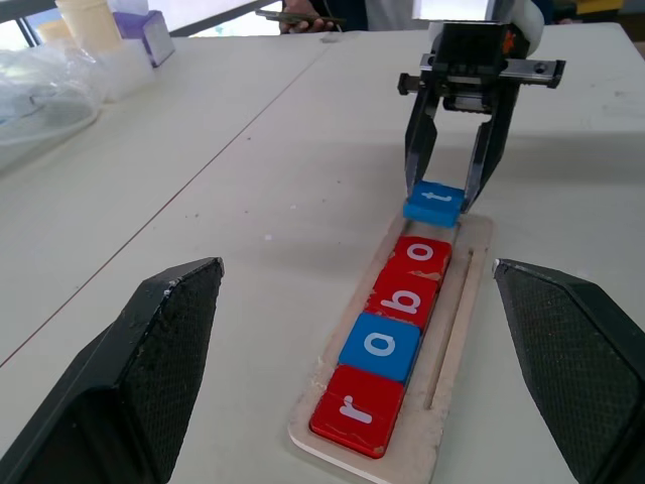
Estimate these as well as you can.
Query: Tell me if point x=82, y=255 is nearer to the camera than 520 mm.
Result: yes
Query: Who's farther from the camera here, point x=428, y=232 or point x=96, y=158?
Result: point x=96, y=158
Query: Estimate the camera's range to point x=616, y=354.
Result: around 62 mm
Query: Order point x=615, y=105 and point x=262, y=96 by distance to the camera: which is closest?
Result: point x=615, y=105
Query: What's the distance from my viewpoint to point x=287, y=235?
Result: around 273 mm
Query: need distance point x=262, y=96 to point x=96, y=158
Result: around 197 mm
